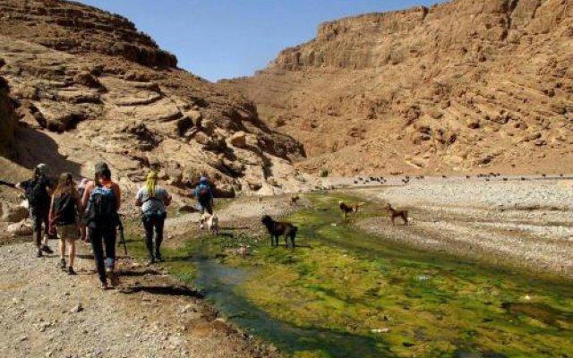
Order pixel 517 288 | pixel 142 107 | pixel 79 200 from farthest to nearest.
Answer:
pixel 142 107 > pixel 517 288 > pixel 79 200

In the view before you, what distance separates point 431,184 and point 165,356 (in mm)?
50245

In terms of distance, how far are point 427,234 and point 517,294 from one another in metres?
8.66

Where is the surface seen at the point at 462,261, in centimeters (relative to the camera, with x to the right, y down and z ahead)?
(558, 263, 1525)

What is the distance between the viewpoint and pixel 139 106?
4116 centimetres

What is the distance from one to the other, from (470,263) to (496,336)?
666 cm

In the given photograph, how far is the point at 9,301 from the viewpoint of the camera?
8414mm

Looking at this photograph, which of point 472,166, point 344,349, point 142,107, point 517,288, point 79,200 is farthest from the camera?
point 472,166

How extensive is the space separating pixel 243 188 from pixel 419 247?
24.4 metres

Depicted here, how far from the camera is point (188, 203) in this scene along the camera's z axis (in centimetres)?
2798

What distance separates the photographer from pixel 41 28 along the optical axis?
184ft

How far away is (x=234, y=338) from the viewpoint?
308 inches

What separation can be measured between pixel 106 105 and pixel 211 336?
34.8 m

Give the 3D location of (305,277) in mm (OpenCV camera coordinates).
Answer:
(501, 2553, 12523)

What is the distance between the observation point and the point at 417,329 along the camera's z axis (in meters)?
8.89

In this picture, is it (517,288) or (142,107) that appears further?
(142,107)

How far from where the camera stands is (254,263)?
45.4 feet

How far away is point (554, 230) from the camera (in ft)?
62.5

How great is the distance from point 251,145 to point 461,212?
28.3m

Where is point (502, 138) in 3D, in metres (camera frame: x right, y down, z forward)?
(35.60, -6.71, 79.19)

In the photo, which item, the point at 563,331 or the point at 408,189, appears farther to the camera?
the point at 408,189

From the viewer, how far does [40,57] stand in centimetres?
4097

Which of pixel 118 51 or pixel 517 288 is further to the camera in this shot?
pixel 118 51
